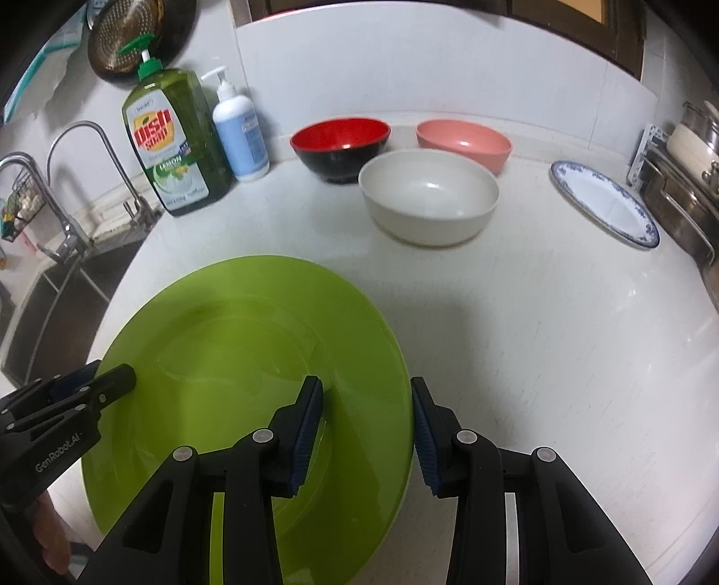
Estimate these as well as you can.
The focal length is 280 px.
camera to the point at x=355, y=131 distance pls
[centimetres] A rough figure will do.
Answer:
around 31cm
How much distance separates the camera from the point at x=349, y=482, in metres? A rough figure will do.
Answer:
around 0.09m
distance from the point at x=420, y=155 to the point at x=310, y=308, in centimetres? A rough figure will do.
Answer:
around 21cm
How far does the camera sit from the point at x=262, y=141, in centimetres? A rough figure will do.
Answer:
around 32cm
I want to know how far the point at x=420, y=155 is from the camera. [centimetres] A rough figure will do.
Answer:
around 25cm
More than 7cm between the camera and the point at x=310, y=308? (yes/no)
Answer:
yes
